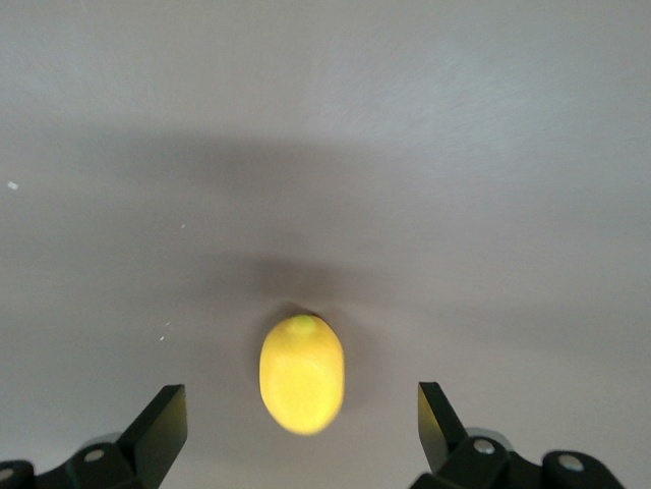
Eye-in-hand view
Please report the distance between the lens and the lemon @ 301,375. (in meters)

0.260 meters

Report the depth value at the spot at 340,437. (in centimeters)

32.8 centimeters

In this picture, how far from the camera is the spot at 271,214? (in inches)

11.0 inches

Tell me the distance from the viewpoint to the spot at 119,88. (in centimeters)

26.3 centimeters

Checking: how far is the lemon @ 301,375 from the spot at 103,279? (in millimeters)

172 millimeters

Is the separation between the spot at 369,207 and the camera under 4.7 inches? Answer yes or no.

No

